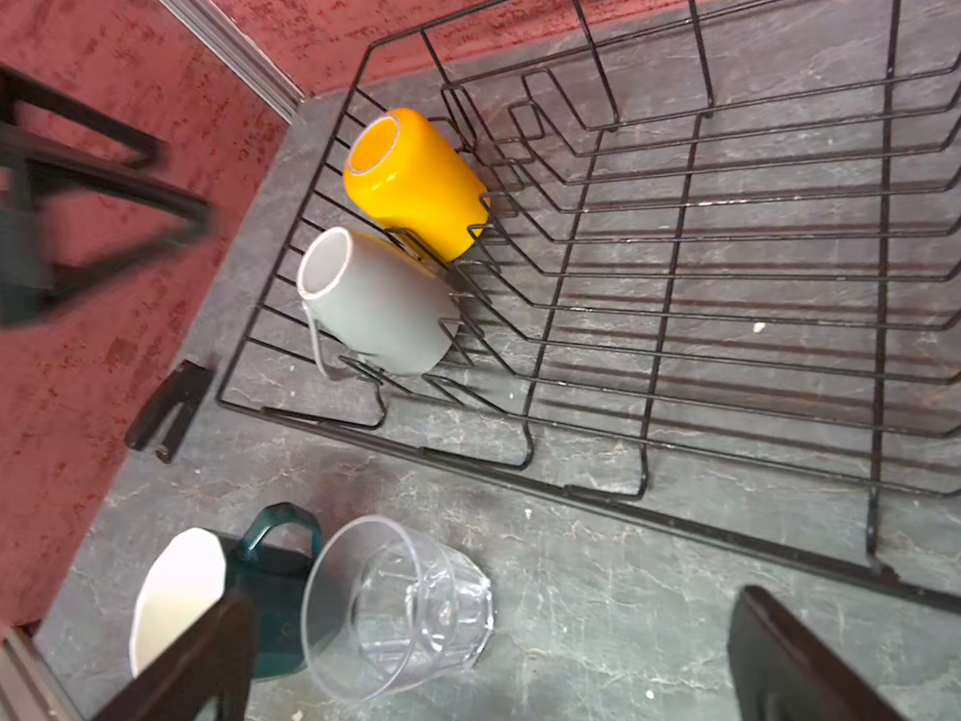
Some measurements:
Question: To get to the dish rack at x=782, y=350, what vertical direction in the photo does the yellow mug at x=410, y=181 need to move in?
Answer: down

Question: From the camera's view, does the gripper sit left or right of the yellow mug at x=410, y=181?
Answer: right

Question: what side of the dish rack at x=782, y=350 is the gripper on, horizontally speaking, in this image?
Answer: left

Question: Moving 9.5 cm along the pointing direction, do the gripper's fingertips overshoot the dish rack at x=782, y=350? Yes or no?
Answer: no

